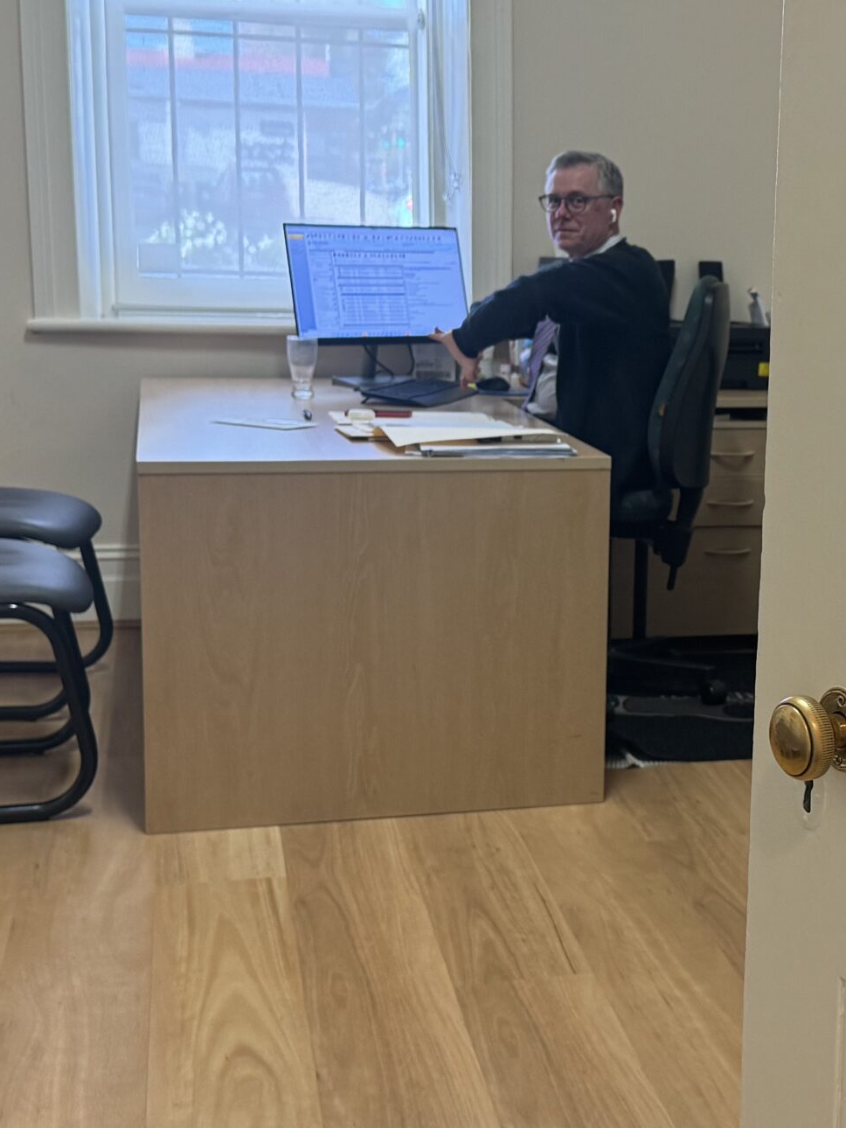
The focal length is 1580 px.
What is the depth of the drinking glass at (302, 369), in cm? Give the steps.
Opposite edges: (302, 336), (296, 400)
Actual size ≈ 15.3 cm
Apparent size = √((302 - 296)² + (400 - 336)²) = 64 px
Distance from the camera = focal length · actual size / apparent size = 1580 · 15.3 / 64 = 377.7 cm
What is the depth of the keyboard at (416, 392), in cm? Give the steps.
Opposite edges: (361, 392), (473, 392)
Actual size ≈ 27.2 cm
Apparent size = 473 - 361 = 112 px
Distance from the camera = focal length · actual size / apparent size = 1580 · 27.2 / 112 = 383.7 cm
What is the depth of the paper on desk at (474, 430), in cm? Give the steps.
Opposite edges: (381, 436), (550, 427)
Actual size ≈ 33.0 cm
Apparent size = √((550 - 381)² + (436 - 427)²) = 169 px
Distance from the camera = focal length · actual size / apparent size = 1580 · 33.0 / 169 = 308.5 cm
